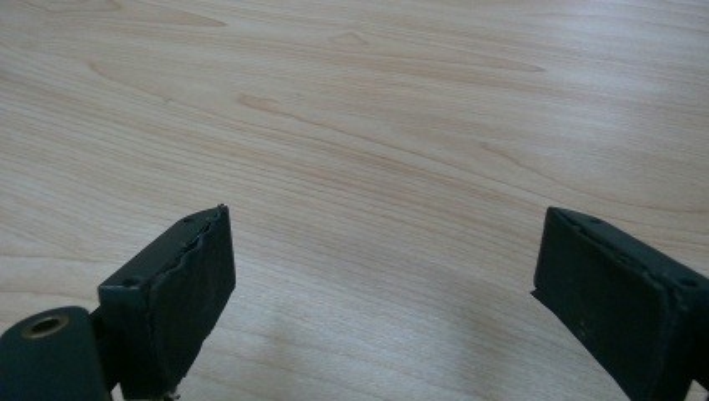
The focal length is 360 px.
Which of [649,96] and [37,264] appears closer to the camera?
[37,264]

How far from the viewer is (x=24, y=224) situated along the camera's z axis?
144 millimetres

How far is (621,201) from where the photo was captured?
145 millimetres

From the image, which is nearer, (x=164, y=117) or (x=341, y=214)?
(x=341, y=214)

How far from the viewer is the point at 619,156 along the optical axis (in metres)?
0.16

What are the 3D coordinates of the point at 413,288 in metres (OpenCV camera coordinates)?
(0.021, 0.031, 0.128)

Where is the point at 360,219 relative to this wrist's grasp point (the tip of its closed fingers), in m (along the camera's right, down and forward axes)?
(-0.006, 0.001, 0.030)

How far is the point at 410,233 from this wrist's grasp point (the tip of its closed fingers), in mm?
30

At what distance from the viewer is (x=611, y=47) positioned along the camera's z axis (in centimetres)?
19.3

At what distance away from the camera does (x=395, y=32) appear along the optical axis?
0.665ft

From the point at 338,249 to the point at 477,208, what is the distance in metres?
0.06

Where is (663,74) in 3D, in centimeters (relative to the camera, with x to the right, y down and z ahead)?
(15.5, -6.3, 18.1)

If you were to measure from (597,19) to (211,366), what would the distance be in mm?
258

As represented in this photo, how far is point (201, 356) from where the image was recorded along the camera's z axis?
0.385 feet

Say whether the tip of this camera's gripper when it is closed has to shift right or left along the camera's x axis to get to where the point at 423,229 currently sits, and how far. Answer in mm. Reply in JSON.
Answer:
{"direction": "right", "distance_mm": 18}

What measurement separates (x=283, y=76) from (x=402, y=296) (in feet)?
0.41

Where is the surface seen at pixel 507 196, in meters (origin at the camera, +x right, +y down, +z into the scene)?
(0.062, -0.002, 0.147)

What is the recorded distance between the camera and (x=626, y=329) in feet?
0.22

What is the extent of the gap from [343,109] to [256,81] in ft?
0.16

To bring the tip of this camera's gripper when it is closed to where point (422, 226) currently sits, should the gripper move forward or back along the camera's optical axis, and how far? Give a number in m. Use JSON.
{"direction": "forward", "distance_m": 0.028}

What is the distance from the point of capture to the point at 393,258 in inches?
5.27

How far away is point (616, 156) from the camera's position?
15.6 centimetres

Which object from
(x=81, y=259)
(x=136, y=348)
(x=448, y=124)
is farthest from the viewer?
(x=448, y=124)

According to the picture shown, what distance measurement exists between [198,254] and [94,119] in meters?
0.14

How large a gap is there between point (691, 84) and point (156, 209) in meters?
0.26

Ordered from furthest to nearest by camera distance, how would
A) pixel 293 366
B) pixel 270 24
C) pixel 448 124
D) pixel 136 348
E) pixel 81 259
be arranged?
1. pixel 270 24
2. pixel 448 124
3. pixel 81 259
4. pixel 293 366
5. pixel 136 348

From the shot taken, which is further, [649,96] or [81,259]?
[649,96]
